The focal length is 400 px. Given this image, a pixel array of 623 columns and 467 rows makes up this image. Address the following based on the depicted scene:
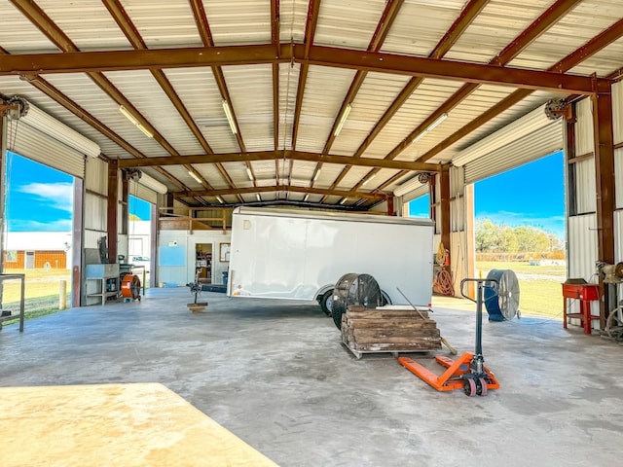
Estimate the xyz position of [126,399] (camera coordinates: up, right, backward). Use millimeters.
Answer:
(-1687, -1884, -4078)

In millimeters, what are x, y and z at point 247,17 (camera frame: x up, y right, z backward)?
(3635, -1070, -6734)

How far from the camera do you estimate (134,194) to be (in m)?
16.9

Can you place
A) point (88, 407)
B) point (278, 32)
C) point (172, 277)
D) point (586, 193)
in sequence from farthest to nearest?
point (172, 277) → point (586, 193) → point (278, 32) → point (88, 407)

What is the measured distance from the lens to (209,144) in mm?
13570

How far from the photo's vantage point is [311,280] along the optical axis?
9578 mm

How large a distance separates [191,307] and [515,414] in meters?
8.58

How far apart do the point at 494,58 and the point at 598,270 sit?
4605 millimetres

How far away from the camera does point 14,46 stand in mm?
7062

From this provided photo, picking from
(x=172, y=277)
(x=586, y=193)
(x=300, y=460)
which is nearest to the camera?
(x=300, y=460)

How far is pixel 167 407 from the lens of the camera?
3.87 metres

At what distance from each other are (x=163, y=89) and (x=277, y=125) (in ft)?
12.5

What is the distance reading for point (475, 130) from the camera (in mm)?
11758

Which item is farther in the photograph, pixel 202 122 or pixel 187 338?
pixel 202 122

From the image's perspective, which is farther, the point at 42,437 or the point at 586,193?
the point at 586,193

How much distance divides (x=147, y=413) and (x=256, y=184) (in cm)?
1832

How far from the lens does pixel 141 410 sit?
3.79 meters

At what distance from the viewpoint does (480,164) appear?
13.2 meters

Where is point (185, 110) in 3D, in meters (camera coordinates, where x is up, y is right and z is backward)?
(3.20, -3.27, -10.41)

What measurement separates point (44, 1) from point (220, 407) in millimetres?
6333

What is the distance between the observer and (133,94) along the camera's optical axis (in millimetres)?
9320

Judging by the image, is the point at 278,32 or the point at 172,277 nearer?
the point at 278,32

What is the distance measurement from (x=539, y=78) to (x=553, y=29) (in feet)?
4.54
